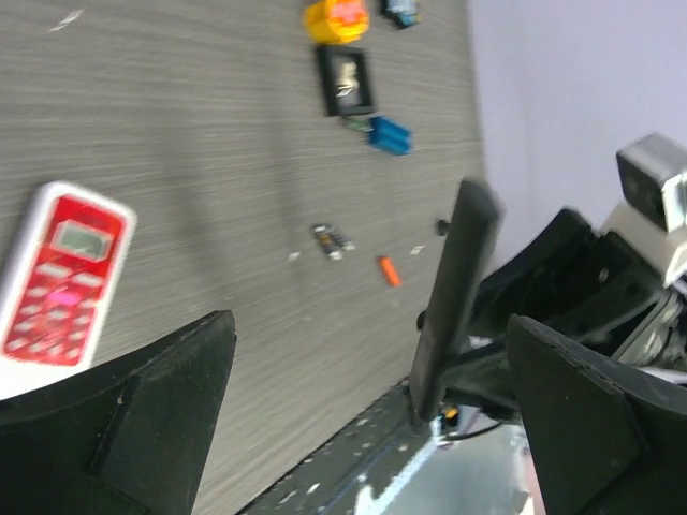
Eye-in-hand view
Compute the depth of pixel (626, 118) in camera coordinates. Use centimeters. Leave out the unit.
69.9

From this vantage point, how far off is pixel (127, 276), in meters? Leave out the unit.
0.322

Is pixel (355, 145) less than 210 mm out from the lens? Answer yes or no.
No.

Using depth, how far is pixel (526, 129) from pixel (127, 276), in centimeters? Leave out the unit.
70.4

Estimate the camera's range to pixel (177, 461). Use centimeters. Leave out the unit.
10.8

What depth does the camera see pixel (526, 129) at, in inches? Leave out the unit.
31.2

